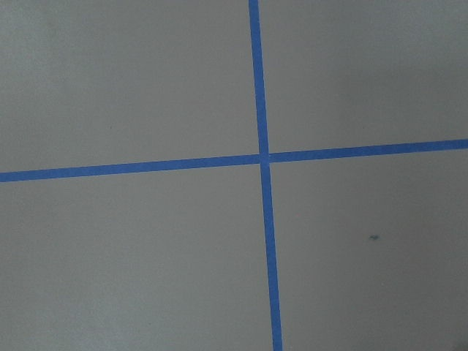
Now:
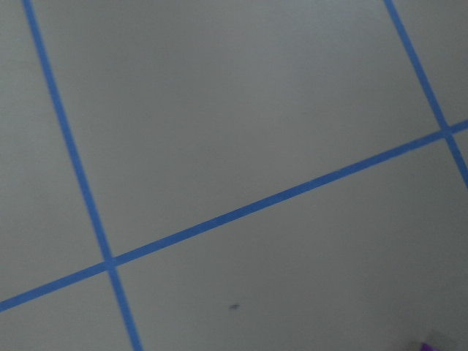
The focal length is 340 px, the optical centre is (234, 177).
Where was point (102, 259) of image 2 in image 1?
[259, 152]
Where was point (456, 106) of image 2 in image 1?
out of view
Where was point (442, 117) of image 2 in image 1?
out of view
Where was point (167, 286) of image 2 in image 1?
[314, 197]
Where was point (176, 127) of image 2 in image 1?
[372, 38]
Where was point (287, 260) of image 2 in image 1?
[440, 209]
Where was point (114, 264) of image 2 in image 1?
[268, 160]
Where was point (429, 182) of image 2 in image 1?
out of view
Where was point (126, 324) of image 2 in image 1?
[265, 220]
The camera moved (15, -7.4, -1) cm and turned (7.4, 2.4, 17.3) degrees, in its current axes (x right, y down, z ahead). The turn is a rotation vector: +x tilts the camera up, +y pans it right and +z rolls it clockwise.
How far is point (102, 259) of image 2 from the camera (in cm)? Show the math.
Match in image 1: (259, 152)
Lens distortion: small
With the camera's turn undone = (259, 152) rotated by (-7.4, -2.4, -17.3) degrees = (243, 191)
Disparity in x = 243 - 102 = 141 px
Pixels from centre = 243 - 234 = 9 px
Depth = (focal length * move right - pixels from centre * move ahead) / disparity = (340 * 15 - 9 * (-1)) / 141 = (5100 - (-9)) / 141 = 5109 / 141 = 36.2 cm
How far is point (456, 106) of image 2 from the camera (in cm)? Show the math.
Match in image 1: out of view, so can't triangulate
Depth by eye: about 38.9 cm
